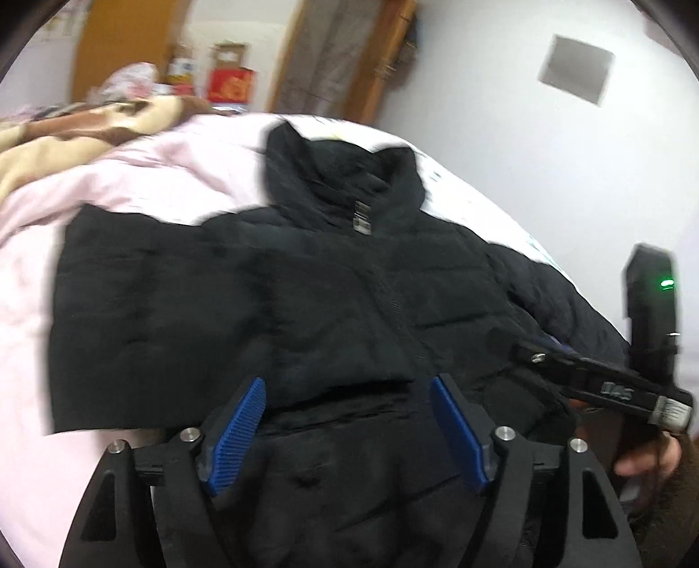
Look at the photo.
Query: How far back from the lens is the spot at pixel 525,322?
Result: The scene depth at the spot at pixel 525,322 is 13.3 in.
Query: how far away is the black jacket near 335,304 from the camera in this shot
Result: Seen from the camera, the black jacket near 335,304 lies at a depth of 9.2 in.
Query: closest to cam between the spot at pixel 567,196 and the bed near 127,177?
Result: Out of the spot at pixel 567,196 and the bed near 127,177, closest to the camera is the bed near 127,177.
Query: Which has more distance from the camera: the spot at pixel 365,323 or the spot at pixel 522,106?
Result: Between the spot at pixel 522,106 and the spot at pixel 365,323, the object deeper in the scene is the spot at pixel 522,106.
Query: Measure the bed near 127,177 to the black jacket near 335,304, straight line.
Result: The direct distance between the bed near 127,177 and the black jacket near 335,304 works out to 17.2 in.
